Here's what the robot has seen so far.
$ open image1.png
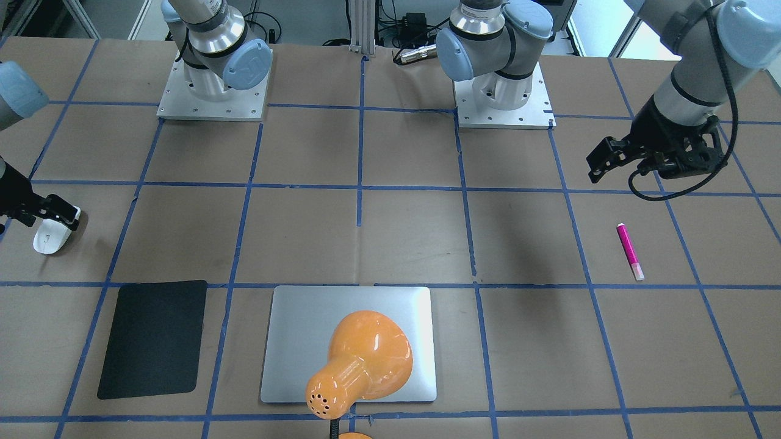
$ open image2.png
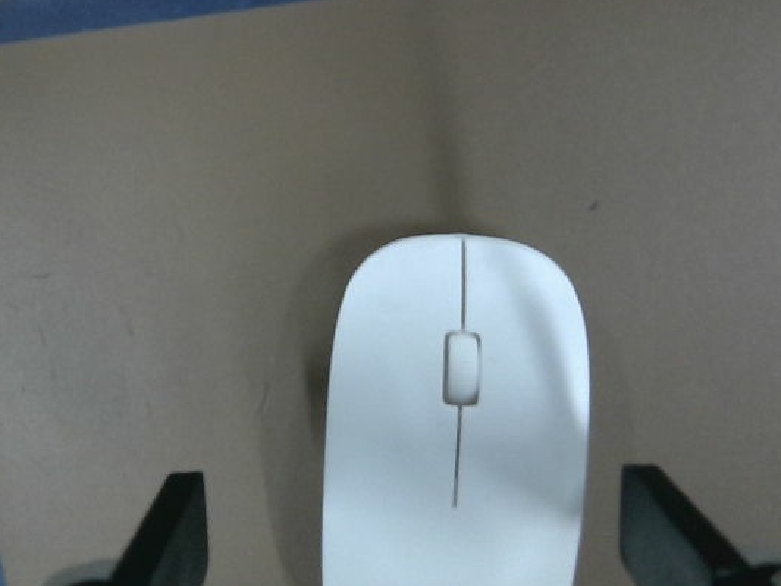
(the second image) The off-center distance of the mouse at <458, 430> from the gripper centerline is 10 mm to the right.
